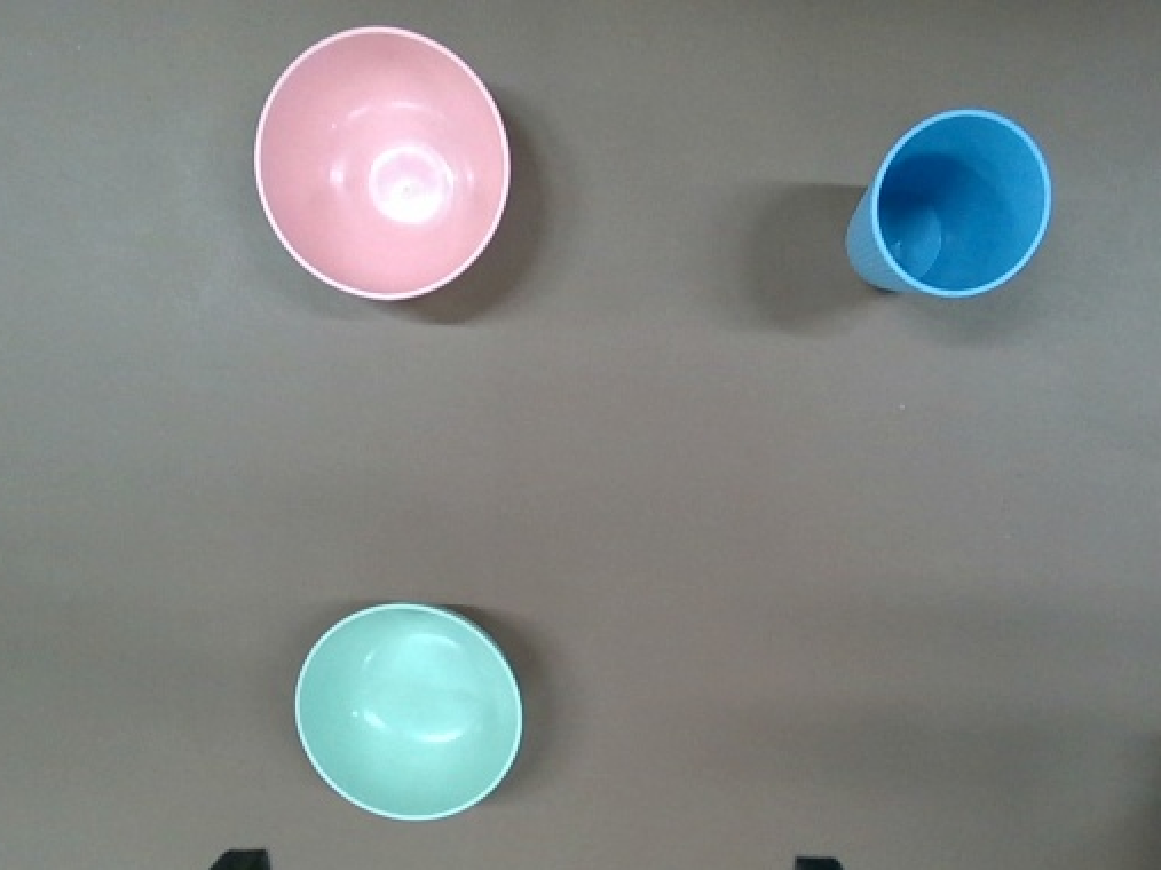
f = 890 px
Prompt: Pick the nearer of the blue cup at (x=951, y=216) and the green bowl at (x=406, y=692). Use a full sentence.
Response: Comparing how far the blue cup at (x=951, y=216) and the green bowl at (x=406, y=692) are from the camera, the nearer is the blue cup.

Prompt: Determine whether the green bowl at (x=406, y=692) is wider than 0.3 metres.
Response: no

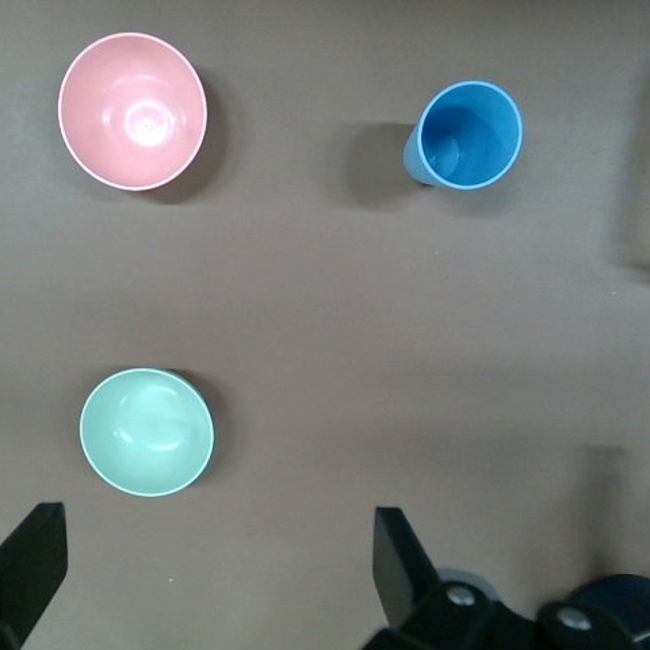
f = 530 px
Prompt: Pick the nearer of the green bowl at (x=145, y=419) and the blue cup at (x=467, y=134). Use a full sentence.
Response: Comparing how far the green bowl at (x=145, y=419) and the blue cup at (x=467, y=134) are from the camera, the nearer is the blue cup.

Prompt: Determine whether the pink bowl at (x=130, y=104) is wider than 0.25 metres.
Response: no

